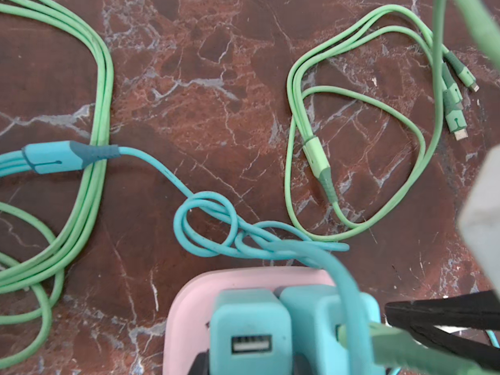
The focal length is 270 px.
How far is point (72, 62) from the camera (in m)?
0.158
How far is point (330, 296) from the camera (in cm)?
9.5
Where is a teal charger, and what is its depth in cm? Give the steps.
Pixel: (250, 358)
Opposite edges: (209, 372), (292, 369)
Size in pixels = √((292 - 209)² + (372 - 369)²) = 83 px
Real size ≈ 2.5 cm
Distance = focal length · real size / size in pixels = 270 · 2.5 / 83 = 8.1 cm
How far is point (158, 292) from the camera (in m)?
0.151
